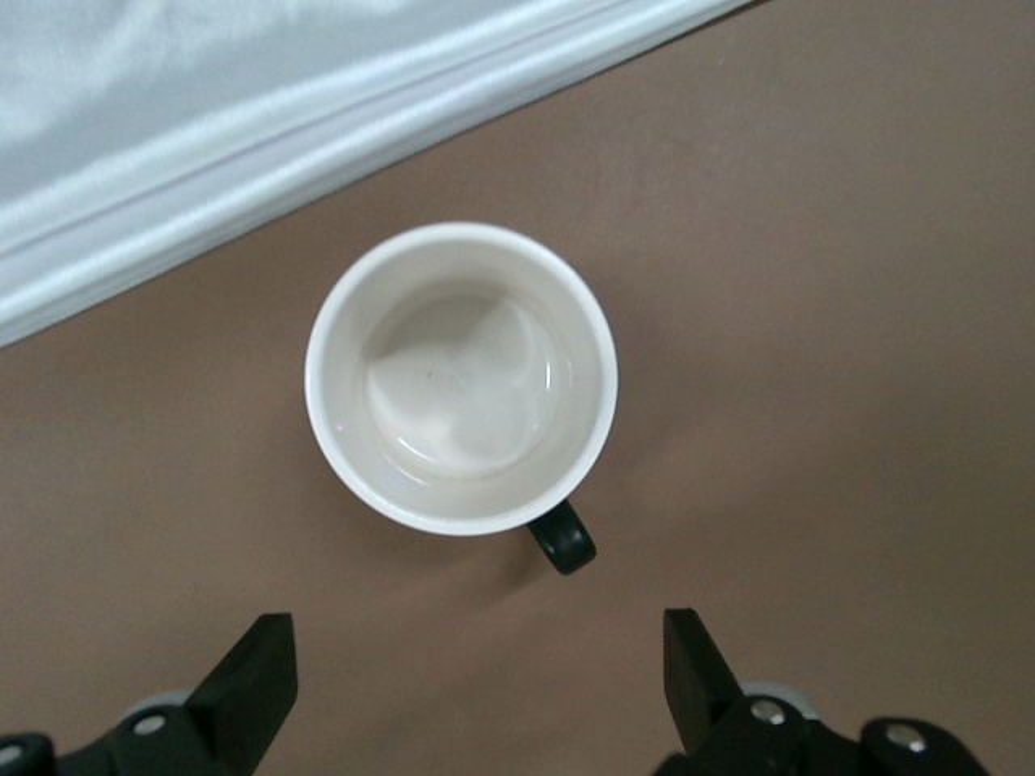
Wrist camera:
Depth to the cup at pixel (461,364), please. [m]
0.263
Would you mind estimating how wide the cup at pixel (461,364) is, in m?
0.107
